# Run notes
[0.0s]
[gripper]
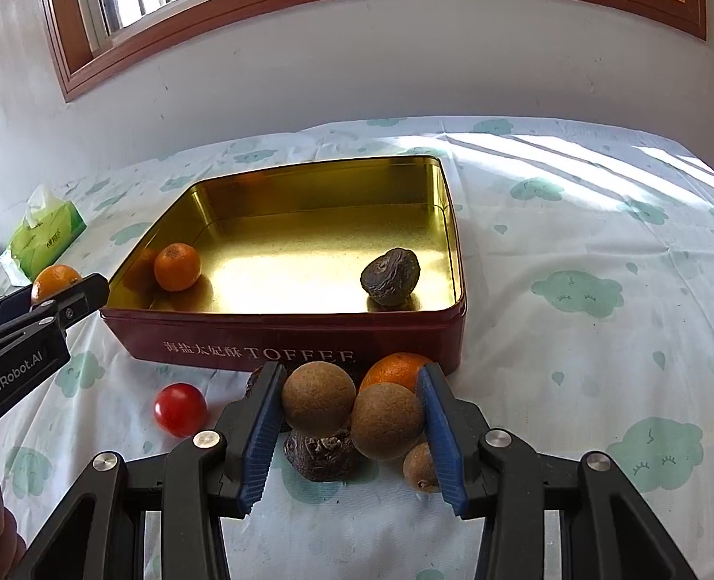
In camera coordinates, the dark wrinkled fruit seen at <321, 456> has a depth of 14.3 centimeters.
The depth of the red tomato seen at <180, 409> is 16.2 centimeters.
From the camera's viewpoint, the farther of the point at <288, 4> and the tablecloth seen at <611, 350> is the point at <288, 4>.
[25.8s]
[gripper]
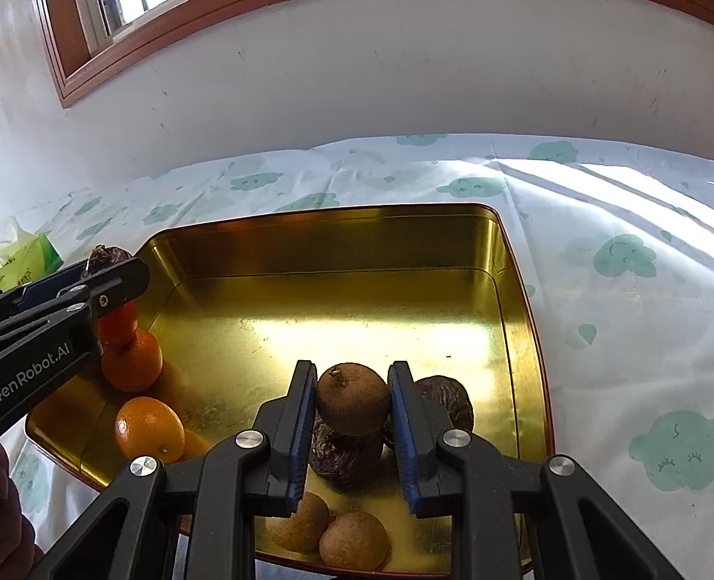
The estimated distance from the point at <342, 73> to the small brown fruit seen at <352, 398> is 51.6 centimeters.
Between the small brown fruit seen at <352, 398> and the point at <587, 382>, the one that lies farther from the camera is the point at <587, 382>.
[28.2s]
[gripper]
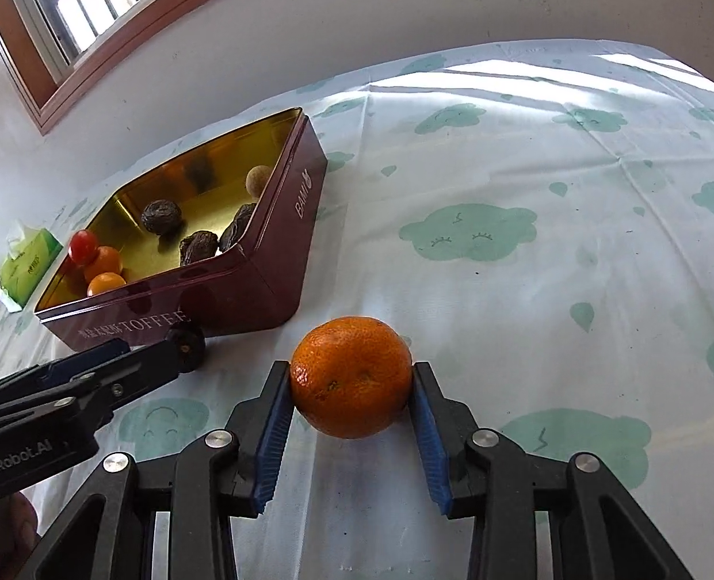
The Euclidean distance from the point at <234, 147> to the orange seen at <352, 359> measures 25.4 centimeters.
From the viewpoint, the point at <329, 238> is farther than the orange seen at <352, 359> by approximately 10.3 centimeters.
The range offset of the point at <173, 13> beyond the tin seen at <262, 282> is 28.6 centimeters.
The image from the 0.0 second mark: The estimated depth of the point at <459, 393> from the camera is 17.3 centimeters.
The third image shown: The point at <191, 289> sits 15.6 centimeters from the camera.
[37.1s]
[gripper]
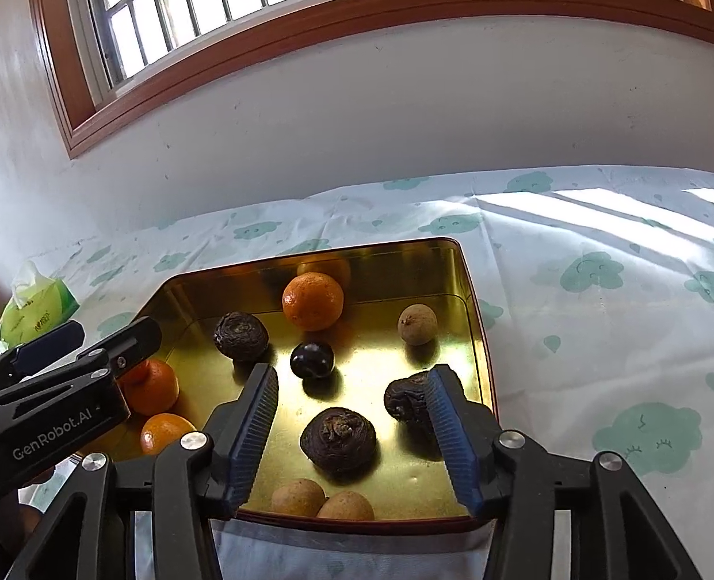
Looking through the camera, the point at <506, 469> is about 7.1 centimeters away.
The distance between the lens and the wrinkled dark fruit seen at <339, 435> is 15.4 centimeters.
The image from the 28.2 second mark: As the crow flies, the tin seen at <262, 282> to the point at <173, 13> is 65.8 centimeters.
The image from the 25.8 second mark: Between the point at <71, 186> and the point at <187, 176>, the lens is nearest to the point at <187, 176>.
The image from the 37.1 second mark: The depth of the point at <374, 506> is 14.2 centimeters.
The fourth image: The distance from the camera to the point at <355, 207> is 41.6 centimeters.
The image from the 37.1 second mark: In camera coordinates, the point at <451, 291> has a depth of 24.3 centimeters.
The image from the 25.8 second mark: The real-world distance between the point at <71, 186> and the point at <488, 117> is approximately 109.2 centimeters.
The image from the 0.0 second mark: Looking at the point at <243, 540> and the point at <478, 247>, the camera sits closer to the point at <243, 540>.
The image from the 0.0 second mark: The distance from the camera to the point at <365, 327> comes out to 16.1 centimeters.
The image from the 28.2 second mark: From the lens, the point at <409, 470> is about 11.1 centimeters away.
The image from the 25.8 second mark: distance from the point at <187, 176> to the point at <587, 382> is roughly 51.4 centimeters
